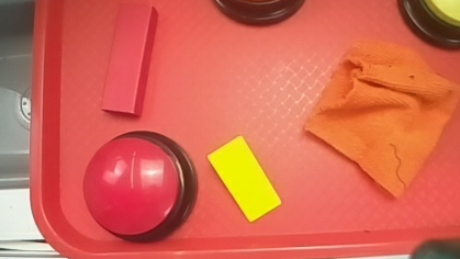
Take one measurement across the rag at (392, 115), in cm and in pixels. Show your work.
Real size ≈ 10.2 cm
Endpoints: (334, 72), (435, 147)
Size in pixels = sqrt((435 - 334)^2 + (147 - 72)^2) = 126 px
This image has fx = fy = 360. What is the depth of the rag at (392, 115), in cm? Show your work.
Distance from the camera = focal length * real size / size in pixels = 360 * 10.2 / 126 = 29.1 cm
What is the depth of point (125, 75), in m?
0.301
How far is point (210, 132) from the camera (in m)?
0.309
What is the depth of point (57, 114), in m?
0.310
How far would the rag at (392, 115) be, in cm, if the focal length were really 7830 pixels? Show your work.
Distance from the camera = focal length * real size / size in pixels = 7830 * 10.2 / 126 = 633.9 cm
